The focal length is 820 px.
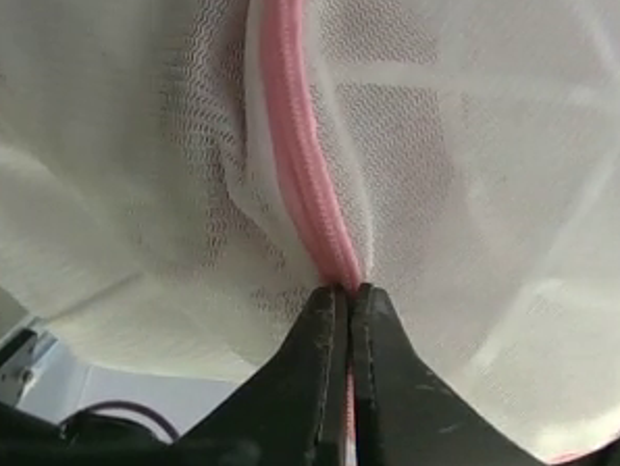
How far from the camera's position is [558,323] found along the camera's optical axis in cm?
16.6

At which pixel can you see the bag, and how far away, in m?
(500, 55), 0.160 m

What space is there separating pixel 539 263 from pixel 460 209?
2.1 centimetres

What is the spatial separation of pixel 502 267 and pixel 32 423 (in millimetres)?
457

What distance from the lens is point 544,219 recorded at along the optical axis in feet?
0.533

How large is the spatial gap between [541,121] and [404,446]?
0.337ft

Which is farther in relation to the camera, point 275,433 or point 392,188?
point 392,188

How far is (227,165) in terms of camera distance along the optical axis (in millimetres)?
145

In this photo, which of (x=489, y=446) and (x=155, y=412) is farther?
(x=155, y=412)

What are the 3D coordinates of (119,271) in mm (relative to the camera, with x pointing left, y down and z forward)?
(39, 8, 169)

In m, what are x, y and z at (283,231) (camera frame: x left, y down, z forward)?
(0.004, 0.000, 0.143)

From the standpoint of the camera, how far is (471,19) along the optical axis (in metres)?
0.158

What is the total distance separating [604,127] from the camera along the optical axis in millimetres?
168

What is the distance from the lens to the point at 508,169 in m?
0.160

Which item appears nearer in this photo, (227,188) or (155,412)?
(227,188)

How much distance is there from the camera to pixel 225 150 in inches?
5.66

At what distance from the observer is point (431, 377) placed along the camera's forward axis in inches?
3.88
